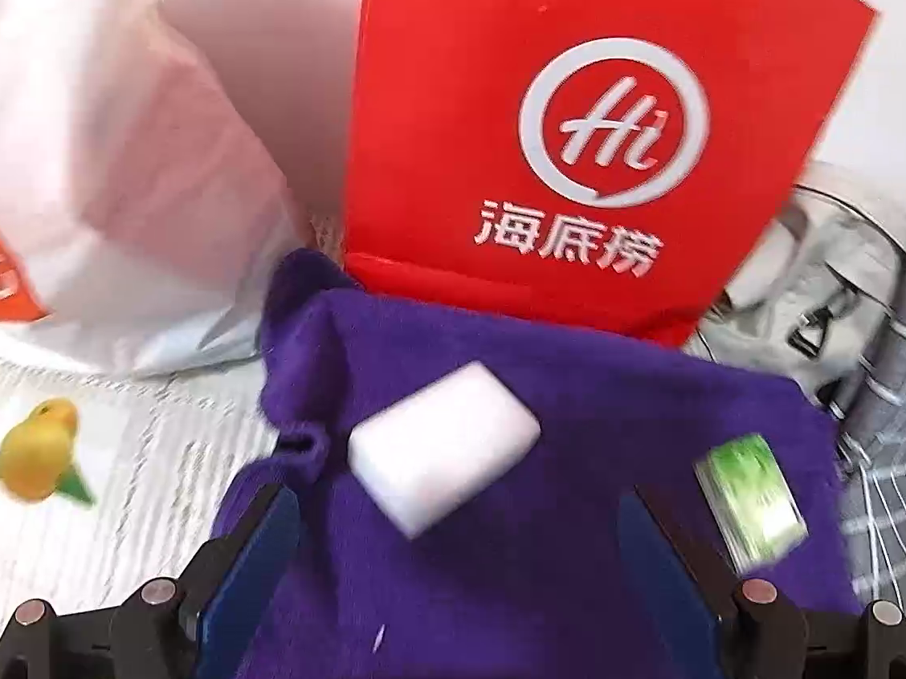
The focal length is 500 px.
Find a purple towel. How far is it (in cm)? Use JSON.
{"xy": [546, 620], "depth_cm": 20.9}
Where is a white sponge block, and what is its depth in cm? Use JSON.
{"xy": [444, 447], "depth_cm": 21.8}
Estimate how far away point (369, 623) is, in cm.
19.2
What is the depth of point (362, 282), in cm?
27.0
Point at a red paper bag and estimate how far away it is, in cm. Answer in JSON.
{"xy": [588, 44], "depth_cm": 16.1}
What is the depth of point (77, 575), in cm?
16.8
